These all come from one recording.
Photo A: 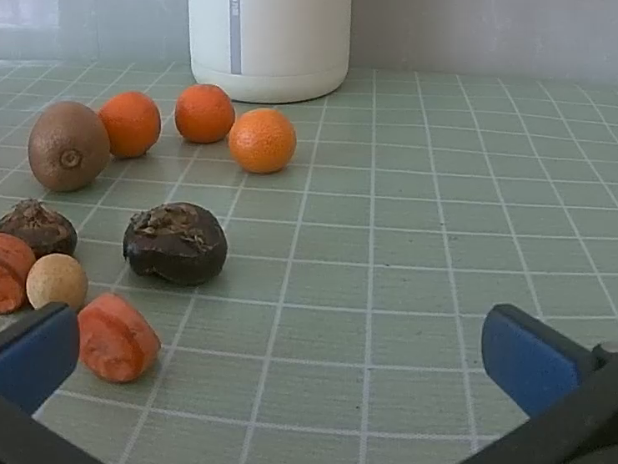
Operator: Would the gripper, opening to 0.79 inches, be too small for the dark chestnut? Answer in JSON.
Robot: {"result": true}
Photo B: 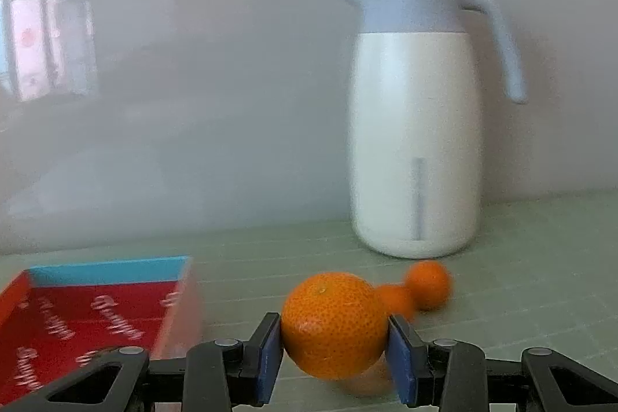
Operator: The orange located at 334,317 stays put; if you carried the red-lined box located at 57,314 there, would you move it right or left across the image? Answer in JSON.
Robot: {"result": "right"}
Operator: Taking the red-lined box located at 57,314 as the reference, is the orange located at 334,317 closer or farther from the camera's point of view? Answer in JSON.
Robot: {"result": "closer"}
